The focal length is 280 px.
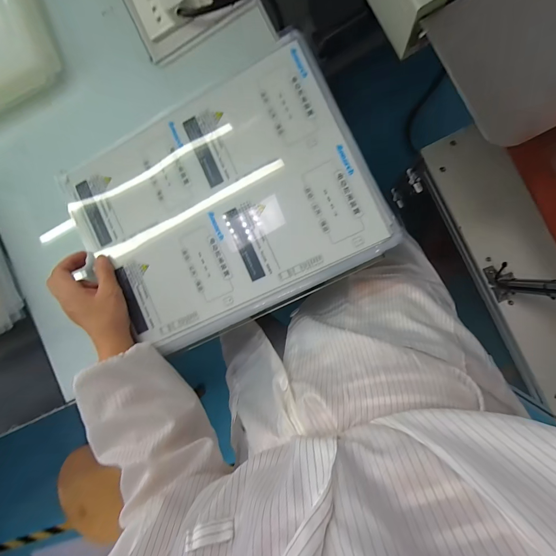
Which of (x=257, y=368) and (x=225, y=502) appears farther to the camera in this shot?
(x=257, y=368)

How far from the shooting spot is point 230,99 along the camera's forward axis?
36.9cm

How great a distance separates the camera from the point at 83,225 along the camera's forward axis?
409mm

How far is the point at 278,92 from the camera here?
1.171 ft

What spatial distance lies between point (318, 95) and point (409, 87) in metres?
0.588

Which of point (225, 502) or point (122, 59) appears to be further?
point (122, 59)

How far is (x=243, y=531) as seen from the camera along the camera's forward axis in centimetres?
20.1

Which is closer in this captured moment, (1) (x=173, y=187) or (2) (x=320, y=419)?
(2) (x=320, y=419)

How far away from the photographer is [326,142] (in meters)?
0.345

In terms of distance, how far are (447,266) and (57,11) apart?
1.048m

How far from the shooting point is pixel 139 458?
320 millimetres

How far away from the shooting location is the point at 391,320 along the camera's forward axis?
0.374 metres

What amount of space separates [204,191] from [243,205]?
0.058 metres

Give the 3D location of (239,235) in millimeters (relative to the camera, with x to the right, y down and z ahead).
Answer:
(-50, -55, 367)

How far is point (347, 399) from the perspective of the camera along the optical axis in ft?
0.871

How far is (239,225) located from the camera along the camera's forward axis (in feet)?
1.204

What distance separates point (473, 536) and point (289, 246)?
0.287 m

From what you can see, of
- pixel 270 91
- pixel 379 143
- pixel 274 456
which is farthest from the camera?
pixel 379 143

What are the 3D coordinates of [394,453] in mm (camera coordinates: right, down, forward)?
(76, 115, 186)

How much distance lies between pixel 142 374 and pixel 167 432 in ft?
0.245

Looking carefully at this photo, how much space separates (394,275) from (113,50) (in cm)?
65.5

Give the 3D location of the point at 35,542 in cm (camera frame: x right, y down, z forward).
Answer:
(-142.4, 155.2, 166.4)

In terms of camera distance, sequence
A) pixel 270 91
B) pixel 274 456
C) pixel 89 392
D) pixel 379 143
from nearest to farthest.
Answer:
pixel 274 456 → pixel 89 392 → pixel 270 91 → pixel 379 143
